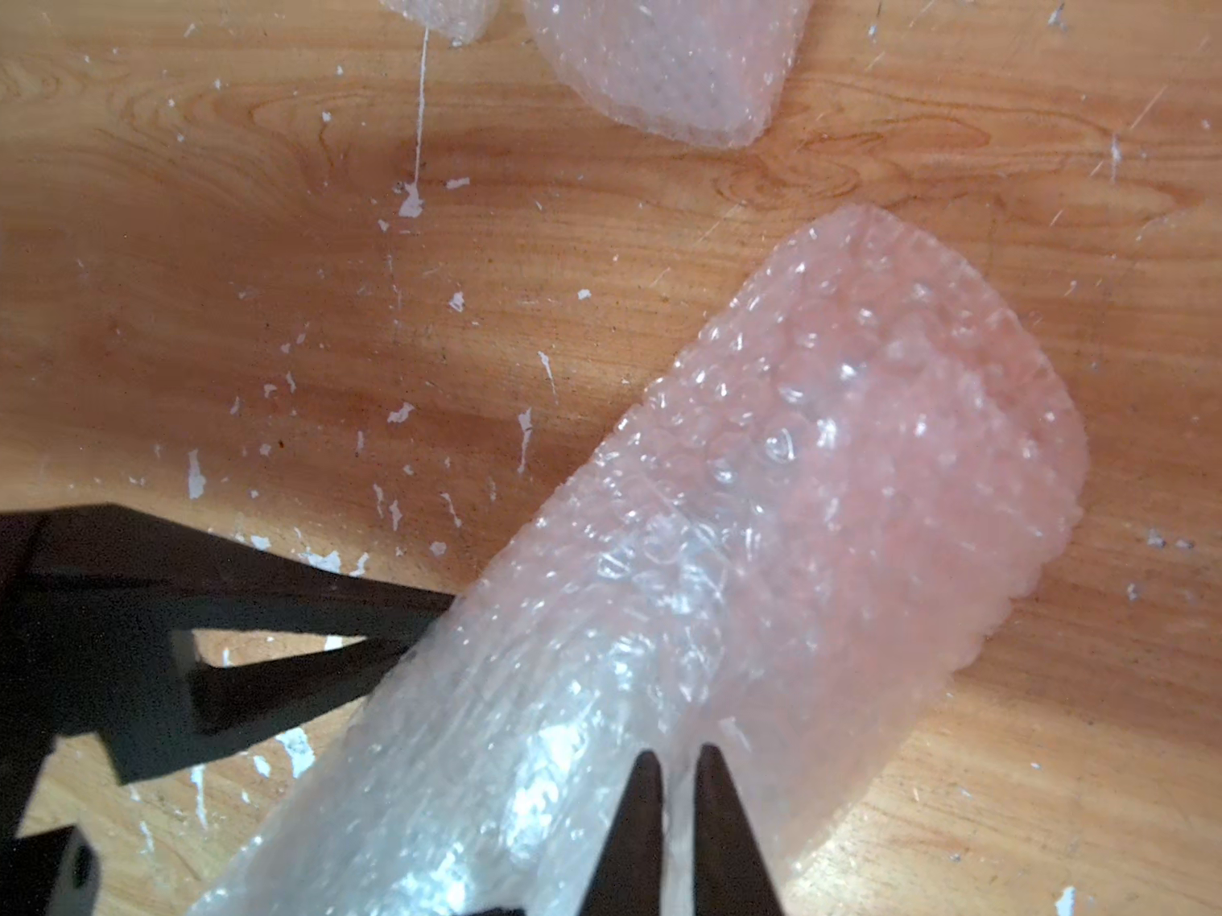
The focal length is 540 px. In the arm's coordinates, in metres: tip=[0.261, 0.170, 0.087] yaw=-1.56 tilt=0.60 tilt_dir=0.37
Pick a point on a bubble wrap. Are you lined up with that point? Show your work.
Bubble wrap: at (678, 68)
Where the gripper would land, going straight down: (684, 780)
Offset right in the picture ≈ -0.013 m
Offset up in the picture ≈ 0.162 m
Picture right, in the arm's axes = (cos(yaw), sin(yaw)) = (cos(-1.56), sin(-1.56)) = (0.011, -1.000)
Picture up, in the arm's axes = (-sin(yaw), cos(yaw)) = (1.000, 0.011)
Move = offset right × picture right + offset up × picture up = -0.013 × (0.011, -1.000) + 0.162 × (1.000, 0.011) = (0.162, 0.015) m
New position = tip + move = (0.261, 0.170) + (0.162, 0.015) = (0.423, 0.185) m
Distance to move = √(0.162² + 0.015²) = 0.163 m
Lined up (within 0.02 m)? 0.163 ≥ 0.02, so no
